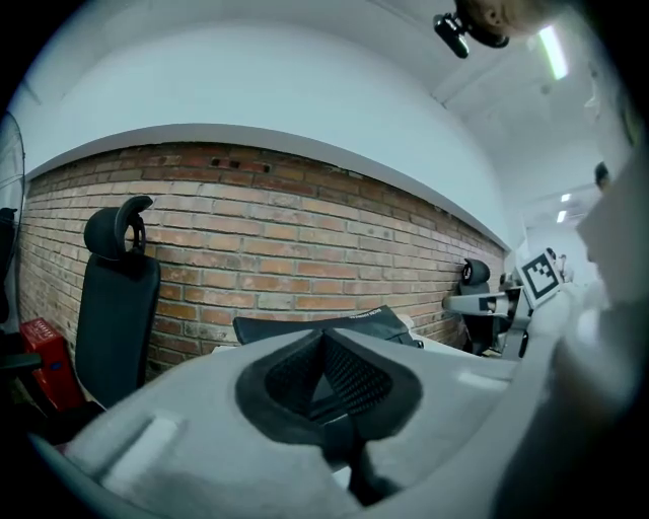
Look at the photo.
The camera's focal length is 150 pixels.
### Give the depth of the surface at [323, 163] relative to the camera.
approx. 56.4 cm

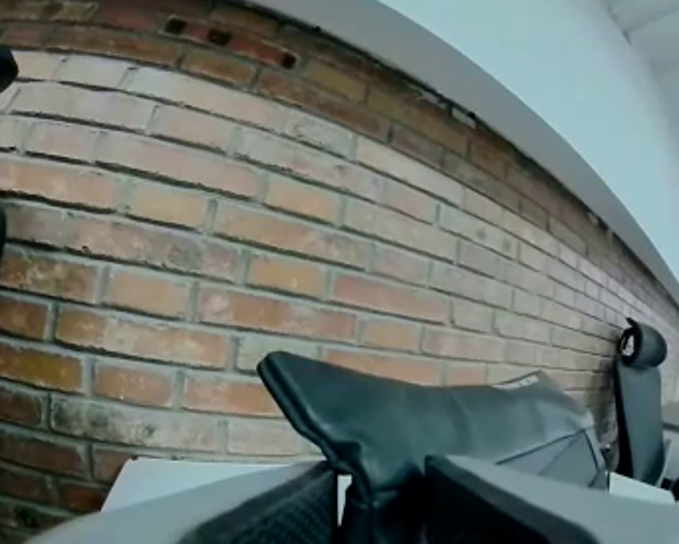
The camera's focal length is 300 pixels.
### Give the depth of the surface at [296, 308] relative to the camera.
approx. 42.5 cm

